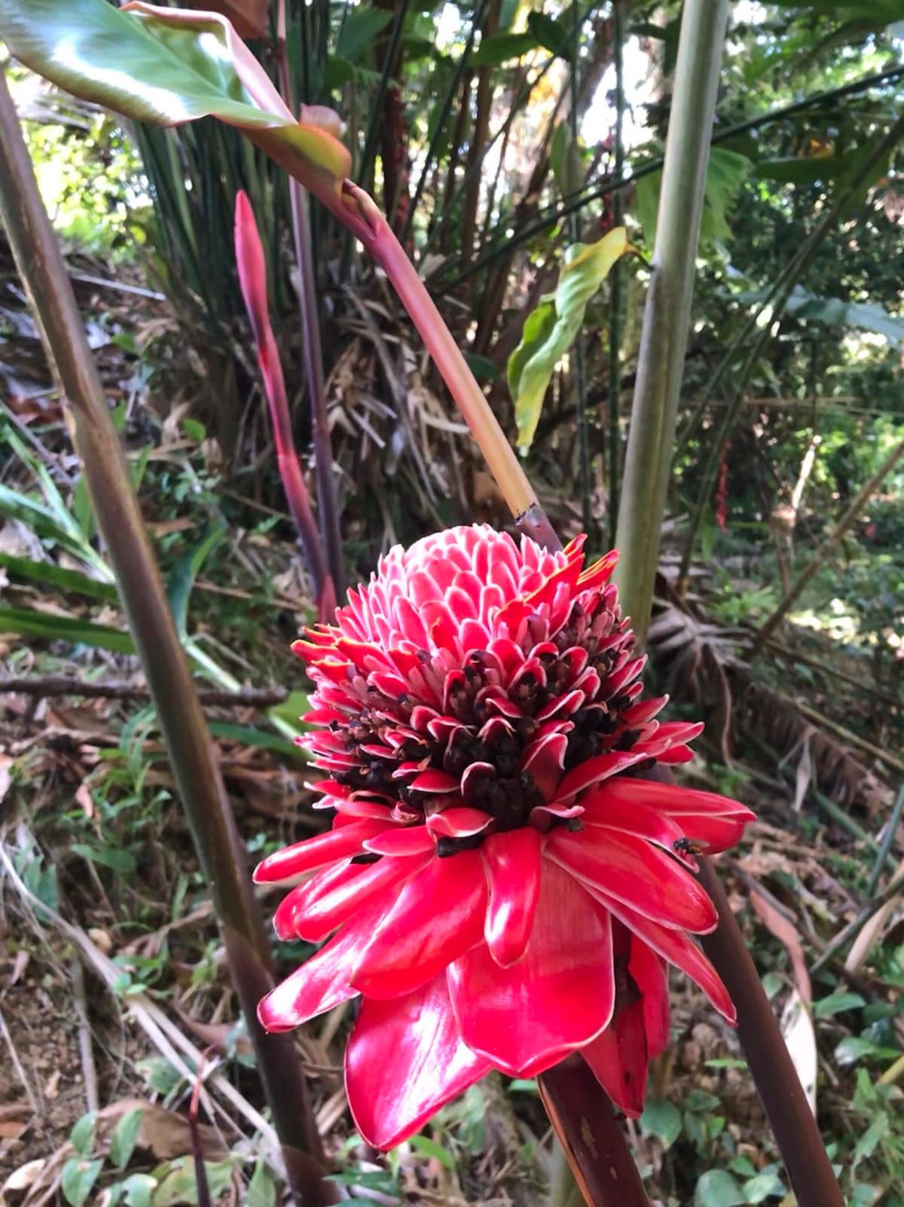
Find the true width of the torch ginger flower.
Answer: 6.2 inches
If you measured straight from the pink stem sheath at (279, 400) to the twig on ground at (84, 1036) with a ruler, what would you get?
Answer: 17.9 inches
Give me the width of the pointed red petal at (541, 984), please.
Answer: 1.6 inches
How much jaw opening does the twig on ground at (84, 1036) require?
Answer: 0.3 inches
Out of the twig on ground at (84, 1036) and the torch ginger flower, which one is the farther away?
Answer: the twig on ground
